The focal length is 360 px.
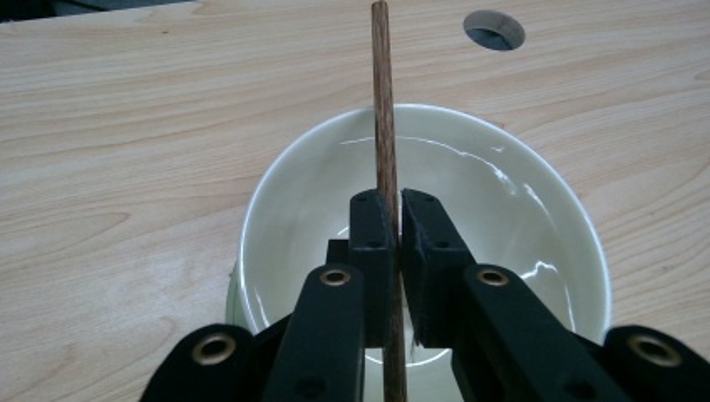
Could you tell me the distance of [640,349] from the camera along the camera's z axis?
6.1 cm

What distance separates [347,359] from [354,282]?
0.065ft

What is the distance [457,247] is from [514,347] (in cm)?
3.0

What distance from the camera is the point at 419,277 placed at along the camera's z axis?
87 millimetres

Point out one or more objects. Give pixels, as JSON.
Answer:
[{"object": "cream bowl", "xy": [519, 201]}]

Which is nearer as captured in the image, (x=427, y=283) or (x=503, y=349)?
(x=503, y=349)

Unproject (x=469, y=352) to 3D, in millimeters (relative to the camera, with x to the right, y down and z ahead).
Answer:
(24, 31, 75)

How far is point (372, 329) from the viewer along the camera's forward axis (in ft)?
0.28

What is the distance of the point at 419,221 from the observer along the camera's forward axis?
95 mm

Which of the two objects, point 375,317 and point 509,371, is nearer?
point 509,371

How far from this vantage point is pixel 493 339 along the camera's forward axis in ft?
0.20

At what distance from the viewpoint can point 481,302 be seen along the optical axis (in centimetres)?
6.8

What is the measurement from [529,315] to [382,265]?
0.03 metres

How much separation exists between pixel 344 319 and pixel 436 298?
2.8cm

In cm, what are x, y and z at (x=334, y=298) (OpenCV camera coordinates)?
(-0.4, 1.9, 7.1)

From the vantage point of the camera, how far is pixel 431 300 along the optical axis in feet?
0.28

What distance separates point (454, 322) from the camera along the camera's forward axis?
0.273 feet

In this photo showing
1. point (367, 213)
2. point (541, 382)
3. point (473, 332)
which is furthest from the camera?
point (367, 213)
